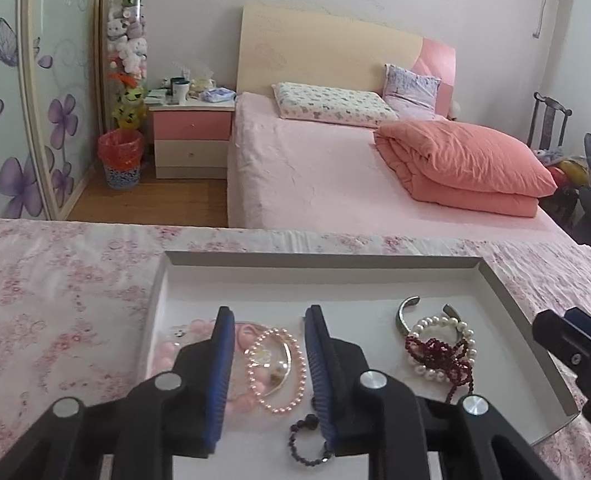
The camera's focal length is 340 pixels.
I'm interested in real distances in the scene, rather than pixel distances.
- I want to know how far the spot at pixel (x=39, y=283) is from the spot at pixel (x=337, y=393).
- 302 mm.
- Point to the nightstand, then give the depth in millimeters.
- (x=191, y=132), 1745 mm
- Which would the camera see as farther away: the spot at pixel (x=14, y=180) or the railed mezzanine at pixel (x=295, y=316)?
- There isn't a railed mezzanine in this view.
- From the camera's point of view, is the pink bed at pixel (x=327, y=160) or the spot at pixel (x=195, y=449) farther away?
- The pink bed at pixel (x=327, y=160).
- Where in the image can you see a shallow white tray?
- (x=327, y=260)
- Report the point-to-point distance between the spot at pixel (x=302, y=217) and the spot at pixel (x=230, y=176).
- 653 mm.
